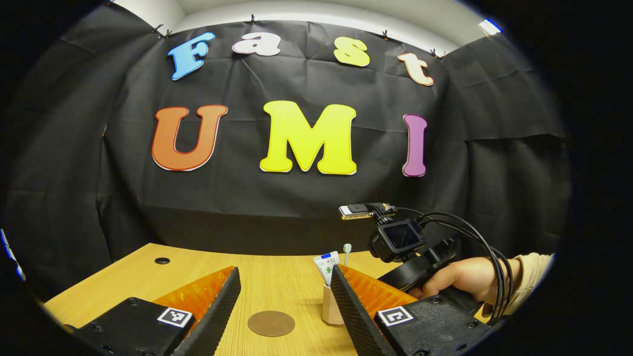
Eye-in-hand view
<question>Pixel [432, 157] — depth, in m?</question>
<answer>From where the picture was taken, pixel [432, 157] is about 0.774 meters away.</answer>
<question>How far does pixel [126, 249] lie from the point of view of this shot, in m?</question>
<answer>In camera coordinates, pixel [126, 249] has a depth of 0.416 meters.</answer>
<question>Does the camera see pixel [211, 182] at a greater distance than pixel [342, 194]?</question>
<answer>no</answer>
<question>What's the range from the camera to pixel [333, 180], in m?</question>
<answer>Seen from the camera, pixel [333, 180] lies at a depth of 0.684 meters.</answer>
